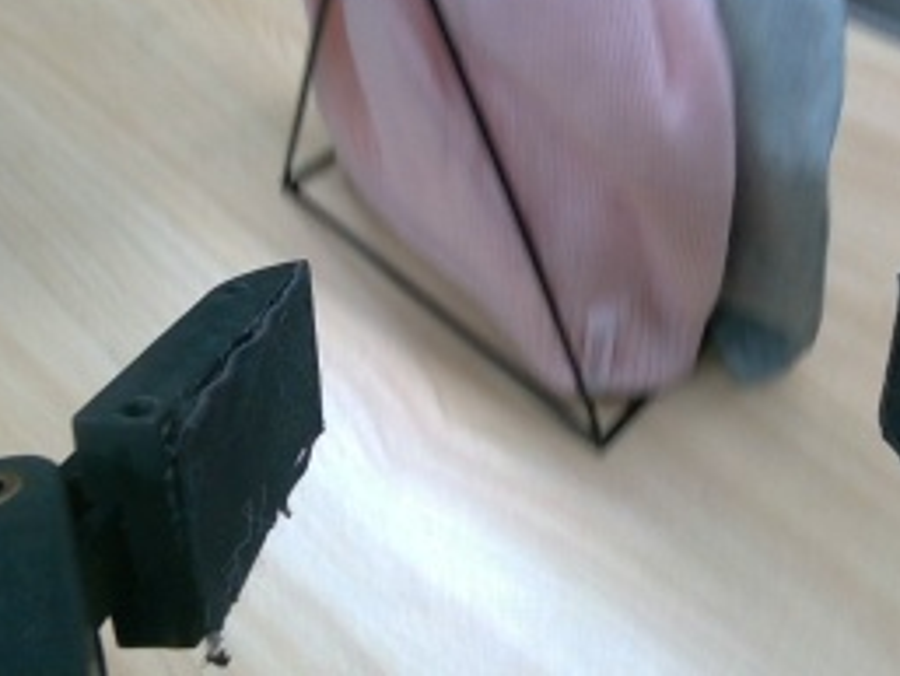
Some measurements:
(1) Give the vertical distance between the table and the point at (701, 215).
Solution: Measured up from the table, the point at (701, 215) is at 105 mm.
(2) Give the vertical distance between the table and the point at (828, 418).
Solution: Relative to the table, the height of the point at (828, 418) is 0 mm.
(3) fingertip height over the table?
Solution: The tool tip's height over the table is 167 mm.
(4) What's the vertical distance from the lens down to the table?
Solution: The lens's height over the table is 258 mm.
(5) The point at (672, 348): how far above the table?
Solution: Relative to the table, the height of the point at (672, 348) is 37 mm.
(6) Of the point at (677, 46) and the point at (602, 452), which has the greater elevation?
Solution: Of the point at (677, 46) and the point at (602, 452), the point at (677, 46) is higher.
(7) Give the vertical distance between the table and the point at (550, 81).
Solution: Measured up from the table, the point at (550, 81) is at 138 mm.
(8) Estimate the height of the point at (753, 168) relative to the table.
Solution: Measured up from the table, the point at (753, 168) is at 108 mm.
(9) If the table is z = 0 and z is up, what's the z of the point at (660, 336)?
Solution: Relative to the table, the height of the point at (660, 336) is 45 mm.
